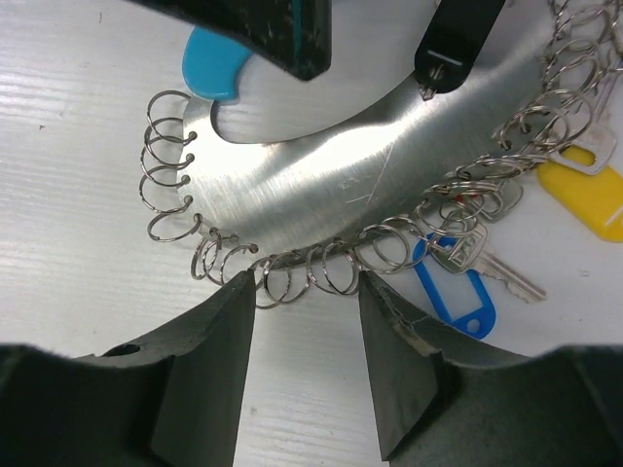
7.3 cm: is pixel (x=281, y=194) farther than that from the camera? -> yes
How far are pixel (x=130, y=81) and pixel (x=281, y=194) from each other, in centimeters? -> about 8.6 cm
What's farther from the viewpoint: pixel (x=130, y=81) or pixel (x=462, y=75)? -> pixel (x=130, y=81)
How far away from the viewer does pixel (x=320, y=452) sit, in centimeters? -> about 17.1 cm
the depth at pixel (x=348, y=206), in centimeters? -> about 16.2 cm
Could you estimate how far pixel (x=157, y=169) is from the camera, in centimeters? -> about 17.1 cm
